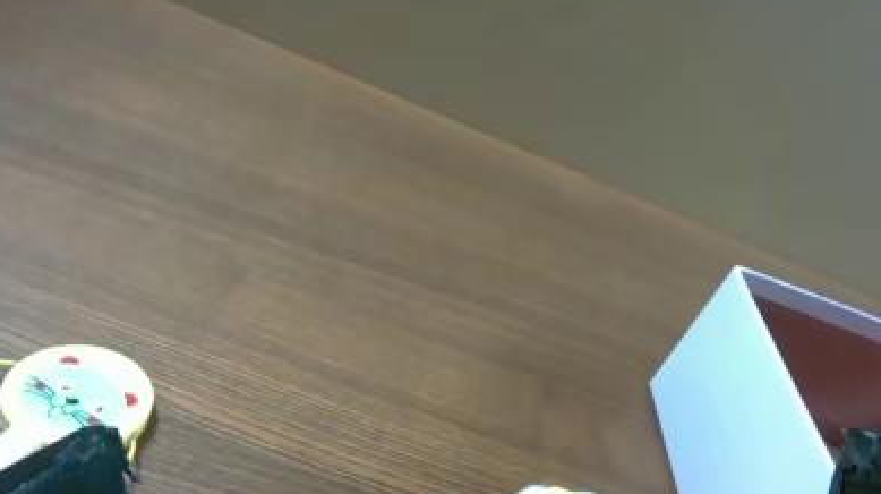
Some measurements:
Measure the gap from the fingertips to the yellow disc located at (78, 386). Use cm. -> 22.7 cm.
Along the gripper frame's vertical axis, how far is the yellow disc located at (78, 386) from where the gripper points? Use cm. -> Down by 10.4 cm.
